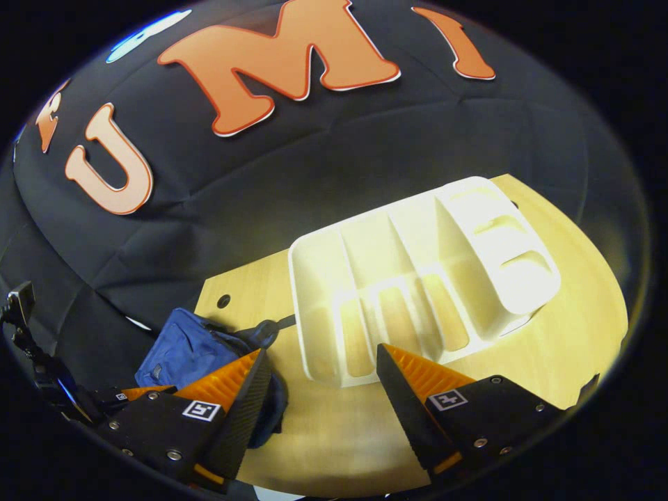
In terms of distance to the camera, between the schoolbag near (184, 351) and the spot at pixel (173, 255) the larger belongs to the spot at pixel (173, 255).
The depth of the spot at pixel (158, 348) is thirty-five centimetres.
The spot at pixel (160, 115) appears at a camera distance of twenty-three centimetres.
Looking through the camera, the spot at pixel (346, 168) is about forty-two centimetres away.
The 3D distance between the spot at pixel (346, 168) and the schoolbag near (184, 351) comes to fifty-five centimetres.
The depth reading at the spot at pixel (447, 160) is forty-two centimetres.
